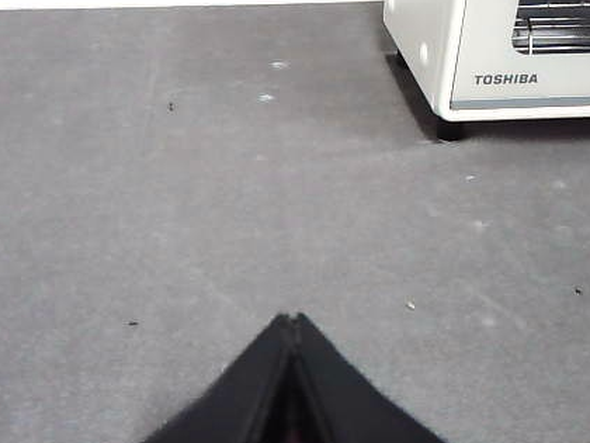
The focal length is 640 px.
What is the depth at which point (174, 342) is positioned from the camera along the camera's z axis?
29.3cm

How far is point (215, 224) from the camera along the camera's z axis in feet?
1.210

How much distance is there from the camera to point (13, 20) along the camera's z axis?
68.4 centimetres

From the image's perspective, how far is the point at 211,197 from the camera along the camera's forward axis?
39.3cm

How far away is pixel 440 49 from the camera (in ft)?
1.345

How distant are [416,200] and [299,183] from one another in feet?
0.242

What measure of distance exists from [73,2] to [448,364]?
616mm

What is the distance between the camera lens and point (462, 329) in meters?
0.300

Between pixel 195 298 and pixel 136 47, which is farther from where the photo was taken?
pixel 136 47

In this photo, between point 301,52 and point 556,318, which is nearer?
point 556,318

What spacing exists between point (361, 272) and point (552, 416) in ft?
0.372

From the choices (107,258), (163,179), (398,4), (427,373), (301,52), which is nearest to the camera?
(427,373)

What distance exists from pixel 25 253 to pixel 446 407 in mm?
231

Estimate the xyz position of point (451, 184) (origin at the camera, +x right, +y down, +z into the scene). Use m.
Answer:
(0.100, -0.023, 0.406)

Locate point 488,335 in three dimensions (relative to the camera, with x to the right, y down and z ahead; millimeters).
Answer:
(89, 53, 297)

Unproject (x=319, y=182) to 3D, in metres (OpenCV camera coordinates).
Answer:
(0.016, -0.025, 0.408)

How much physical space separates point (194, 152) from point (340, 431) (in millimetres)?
371

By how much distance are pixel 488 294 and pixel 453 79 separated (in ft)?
0.512

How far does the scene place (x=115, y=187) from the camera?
0.402 metres

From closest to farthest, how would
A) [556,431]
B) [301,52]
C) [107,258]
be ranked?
[556,431], [107,258], [301,52]

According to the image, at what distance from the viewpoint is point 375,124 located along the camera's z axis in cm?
47.7

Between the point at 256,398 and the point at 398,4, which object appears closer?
the point at 256,398

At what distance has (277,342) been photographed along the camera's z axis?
114 millimetres
